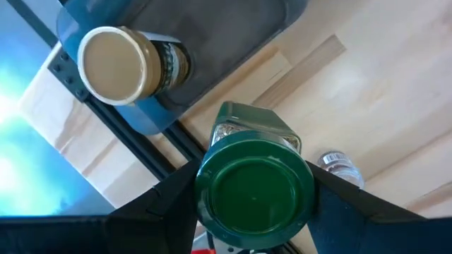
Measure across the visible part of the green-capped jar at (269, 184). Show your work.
True span ≈ 4.2 cm
Edge pixels: (202, 161), (313, 199)
Apparent span = sqrt((313 - 202)^2 + (199 - 161)^2) = 117 px
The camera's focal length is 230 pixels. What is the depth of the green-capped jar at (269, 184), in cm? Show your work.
Distance = focal length * true span / apparent span = 230 * 4.2 / 117 = 8.3 cm
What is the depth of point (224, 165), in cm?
7.9
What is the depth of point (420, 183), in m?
0.268
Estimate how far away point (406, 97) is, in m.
0.245
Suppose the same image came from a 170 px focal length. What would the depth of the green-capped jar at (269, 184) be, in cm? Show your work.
Distance = focal length * true span / apparent span = 170 * 4.2 / 117 = 6.1 cm
